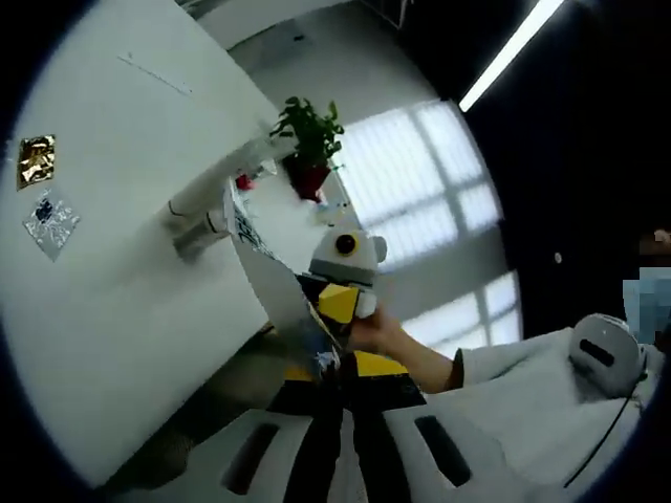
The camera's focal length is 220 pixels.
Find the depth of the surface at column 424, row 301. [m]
~2.55 metres
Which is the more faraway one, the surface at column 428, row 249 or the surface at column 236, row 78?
The surface at column 428, row 249
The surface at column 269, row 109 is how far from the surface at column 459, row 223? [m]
~2.31 metres
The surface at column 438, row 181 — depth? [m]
~2.33 metres
